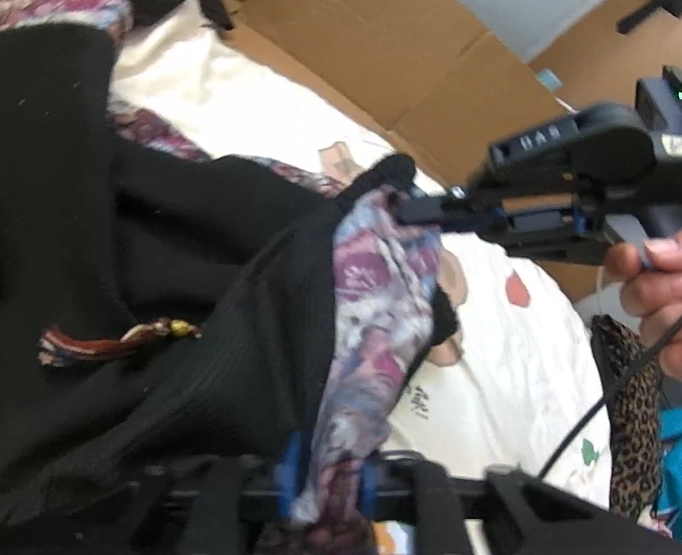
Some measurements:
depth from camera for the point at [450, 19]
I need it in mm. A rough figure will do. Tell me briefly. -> Close to 503 millimetres.
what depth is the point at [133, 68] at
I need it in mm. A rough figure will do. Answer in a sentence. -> It's roughly 299 millimetres from the lens.
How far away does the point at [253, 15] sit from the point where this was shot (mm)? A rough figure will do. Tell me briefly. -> About 547 millimetres.
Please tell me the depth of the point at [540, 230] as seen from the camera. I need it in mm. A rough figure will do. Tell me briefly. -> Estimated at 200 millimetres.
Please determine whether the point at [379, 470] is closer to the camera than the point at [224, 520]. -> No
